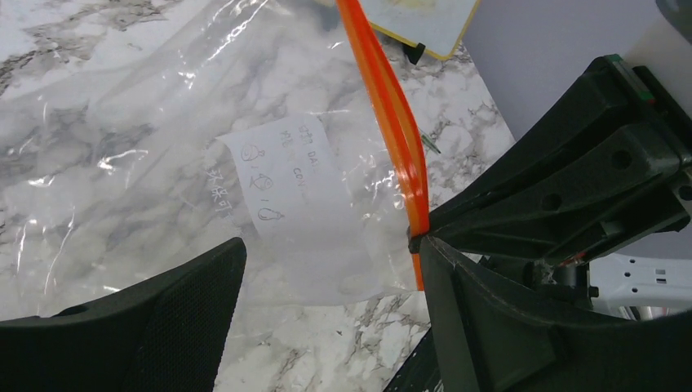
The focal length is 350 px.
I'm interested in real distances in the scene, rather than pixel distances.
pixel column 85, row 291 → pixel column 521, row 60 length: 72.5 cm.
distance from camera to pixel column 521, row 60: 64.7 cm.
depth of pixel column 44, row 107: 29.1 cm.
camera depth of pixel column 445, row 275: 11.2 cm.
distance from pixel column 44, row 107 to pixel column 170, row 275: 29.5 cm.
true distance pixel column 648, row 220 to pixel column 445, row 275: 12.0 cm.
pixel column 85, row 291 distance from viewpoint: 28.2 cm.
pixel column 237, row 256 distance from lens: 13.7 cm.
